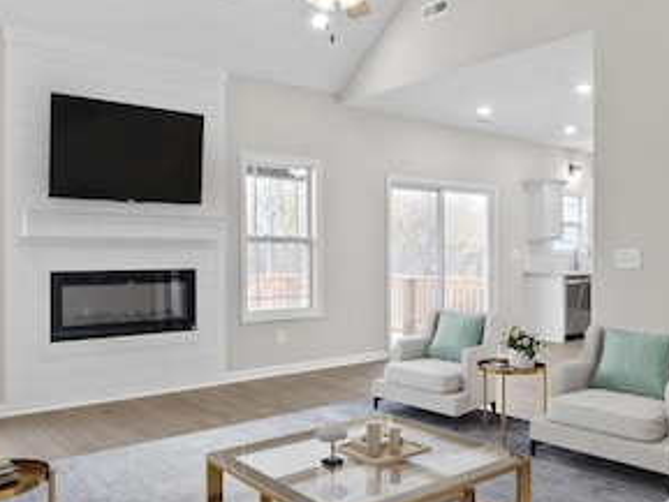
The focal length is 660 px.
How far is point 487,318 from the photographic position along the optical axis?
4.77 m

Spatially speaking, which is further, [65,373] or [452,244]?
[452,244]

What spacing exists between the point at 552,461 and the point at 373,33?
4277 millimetres

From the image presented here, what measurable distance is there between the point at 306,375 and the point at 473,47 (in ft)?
11.2

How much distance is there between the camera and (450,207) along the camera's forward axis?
7981 millimetres

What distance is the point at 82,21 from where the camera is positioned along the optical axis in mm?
5401

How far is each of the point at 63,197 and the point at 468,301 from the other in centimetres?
479

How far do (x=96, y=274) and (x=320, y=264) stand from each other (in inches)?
83.0

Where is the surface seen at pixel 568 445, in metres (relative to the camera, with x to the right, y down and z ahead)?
(1.34, 1.11, 3.60)

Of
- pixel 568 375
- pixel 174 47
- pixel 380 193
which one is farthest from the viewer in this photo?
pixel 380 193

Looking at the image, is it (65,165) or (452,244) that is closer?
(65,165)

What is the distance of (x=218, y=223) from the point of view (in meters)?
6.20

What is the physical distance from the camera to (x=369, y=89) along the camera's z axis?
255 inches

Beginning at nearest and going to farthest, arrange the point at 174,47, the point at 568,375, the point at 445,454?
1. the point at 445,454
2. the point at 568,375
3. the point at 174,47

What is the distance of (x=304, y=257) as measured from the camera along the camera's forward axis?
680cm

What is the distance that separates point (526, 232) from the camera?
334 inches

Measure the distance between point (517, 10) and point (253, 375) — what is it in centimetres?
402

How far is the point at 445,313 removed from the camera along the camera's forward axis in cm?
511

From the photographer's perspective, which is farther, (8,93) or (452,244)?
(452,244)

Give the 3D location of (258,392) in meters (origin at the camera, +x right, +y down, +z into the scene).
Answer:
(-0.62, 1.23, 5.85)

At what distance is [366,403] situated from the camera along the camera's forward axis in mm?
5310

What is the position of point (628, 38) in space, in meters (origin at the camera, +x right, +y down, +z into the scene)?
(2.00, -1.44, 4.21)

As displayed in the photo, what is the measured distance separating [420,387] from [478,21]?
2958 millimetres
